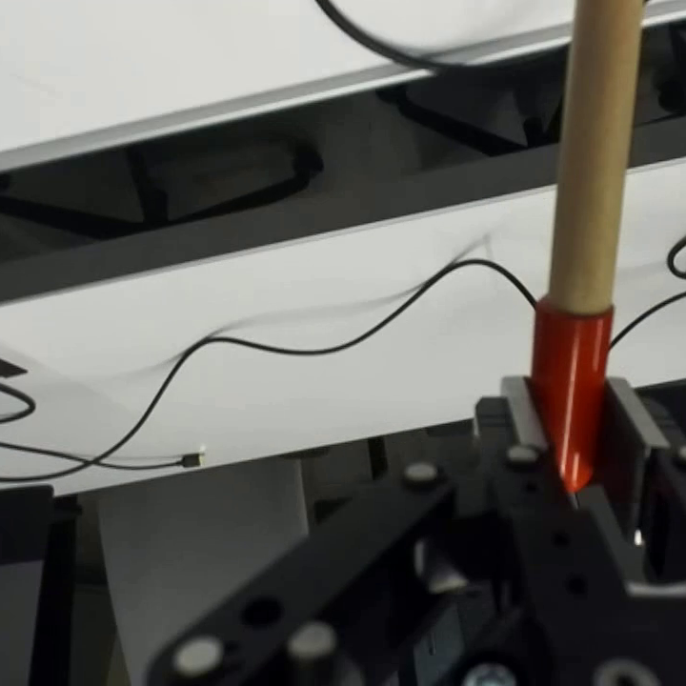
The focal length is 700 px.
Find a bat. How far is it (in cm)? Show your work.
Location: (594, 181)
Opposite edges: (553, 241), (617, 248)
Apparent size = √((617 - 553)² + (248 - 241)²) = 64 px
Actual size ≈ 1.4 cm
Distance = focal length · actual size / apparent size = 700 · 1.4 / 64 = 15.3 cm
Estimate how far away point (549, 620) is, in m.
0.084
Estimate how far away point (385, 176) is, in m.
0.592
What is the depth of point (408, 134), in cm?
54.6
